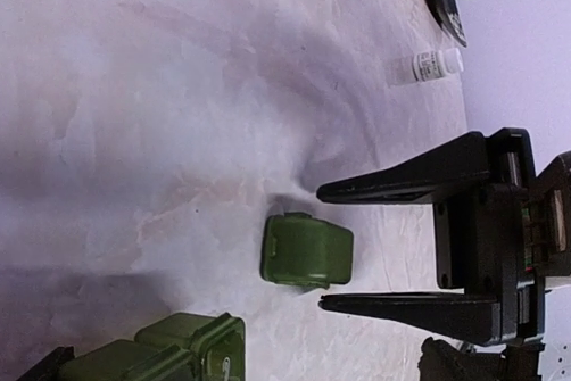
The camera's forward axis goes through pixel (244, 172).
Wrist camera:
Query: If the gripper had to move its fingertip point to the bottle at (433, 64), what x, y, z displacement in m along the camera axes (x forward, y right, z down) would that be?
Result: (0.274, 0.191, -0.161)
